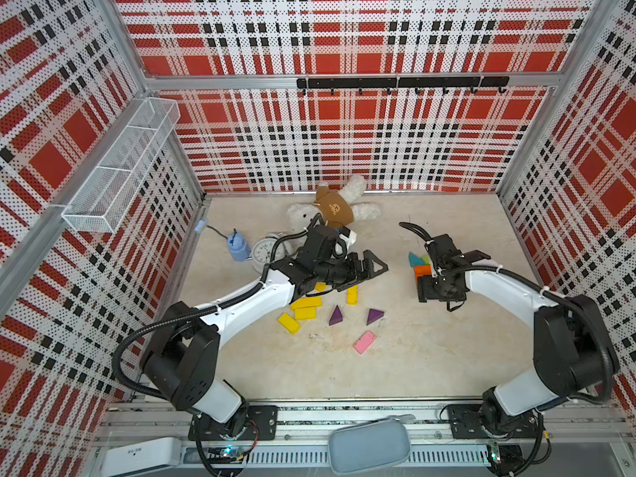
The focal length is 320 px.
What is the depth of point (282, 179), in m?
1.25
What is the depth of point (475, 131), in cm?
107.8
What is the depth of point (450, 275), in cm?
67.1
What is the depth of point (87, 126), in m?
0.73
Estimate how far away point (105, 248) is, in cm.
77.6
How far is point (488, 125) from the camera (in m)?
1.06
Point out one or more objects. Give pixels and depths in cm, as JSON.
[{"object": "orange block", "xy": [418, 269], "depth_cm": 101.4}, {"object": "teal triangle block", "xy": [413, 258], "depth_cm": 105.1}, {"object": "yellow short block", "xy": [301, 313], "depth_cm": 91.5}, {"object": "white wire mesh basket", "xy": [101, 206], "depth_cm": 69.3}, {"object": "blue cable connector", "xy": [237, 245], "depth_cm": 98.6}, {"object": "white alarm clock", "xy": [262, 251], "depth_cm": 102.7}]
